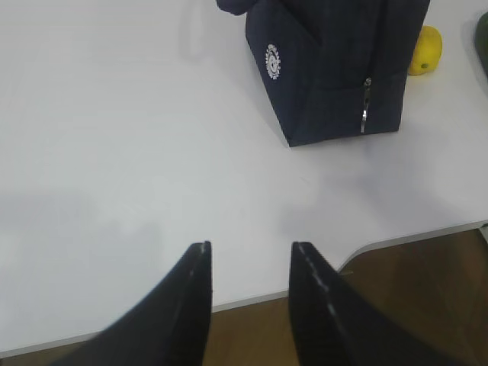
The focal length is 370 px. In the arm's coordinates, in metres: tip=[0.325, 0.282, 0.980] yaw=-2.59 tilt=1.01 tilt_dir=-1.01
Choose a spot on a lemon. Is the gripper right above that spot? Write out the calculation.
Lemon: at (426, 51)
Spot straight below the gripper: below the image
Offset right in the image ≈ 0.209 m
Offset up in the image ≈ 0.345 m
Image right, in the arm's axes = (cos(yaw), sin(yaw)) = (cos(-2.59), sin(-2.59)) = (-0.852, -0.524)
Image up, in the arm's axes = (-sin(yaw), cos(yaw)) = (0.524, -0.852)
Move = offset right · image right + offset up · image up = 0.209 · (-0.852, -0.524) + 0.345 · (0.524, -0.852) = (0.003, -0.403) m
Goal = tip + move = (0.325, 0.282) + (0.003, -0.403) = (0.328, -0.121) m
Distance to move = √(0.003² + (-0.403)²) = 0.403 m
Lined up (within 0.02 m)? 0.403 ≥ 0.02, so no
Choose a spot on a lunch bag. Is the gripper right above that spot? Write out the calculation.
Lunch bag: at (335, 69)
Spot straight below the gripper: below the image
Offset right in the image ≈ 0.073 m
Offset up in the image ≈ 0.224 m
Image right, in the arm's axes = (cos(yaw), sin(yaw)) = (cos(-2.59), sin(-2.59)) = (-0.852, -0.524)
Image up, in the arm's axes = (-sin(yaw), cos(yaw)) = (0.524, -0.852)
Move = offset right · image right + offset up · image up = 0.073 · (-0.852, -0.524) + 0.224 · (0.524, -0.852) = (0.055, -0.229) m
Goal = tip + move = (0.325, 0.282) + (0.055, -0.229) = (0.380, 0.053) m
Distance to move = √(0.055² + (-0.229)²) = 0.236 m
Lined up (within 0.02 m)? 0.236 ≥ 0.02, so no
